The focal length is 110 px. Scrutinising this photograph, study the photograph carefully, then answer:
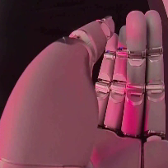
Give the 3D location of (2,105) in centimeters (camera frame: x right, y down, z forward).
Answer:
(-54.5, 13.7, 64.0)

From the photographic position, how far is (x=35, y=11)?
81.2 centimetres

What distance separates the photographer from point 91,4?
2.333 feet

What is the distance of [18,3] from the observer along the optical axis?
901mm

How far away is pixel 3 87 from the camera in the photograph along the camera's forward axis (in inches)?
26.47

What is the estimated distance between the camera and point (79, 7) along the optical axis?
72.7cm

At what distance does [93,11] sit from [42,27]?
38.8 centimetres

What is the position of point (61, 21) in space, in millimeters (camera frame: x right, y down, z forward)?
(-161, -350, 726)

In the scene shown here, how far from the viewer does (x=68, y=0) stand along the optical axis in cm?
76.8

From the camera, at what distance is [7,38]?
2.596 feet

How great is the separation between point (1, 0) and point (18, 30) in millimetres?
734

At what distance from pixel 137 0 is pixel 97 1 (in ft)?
0.944

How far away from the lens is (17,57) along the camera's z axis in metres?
0.716

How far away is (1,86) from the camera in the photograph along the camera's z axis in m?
0.679

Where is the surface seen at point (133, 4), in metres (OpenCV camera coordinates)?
(0.348, -0.425, 0.638)
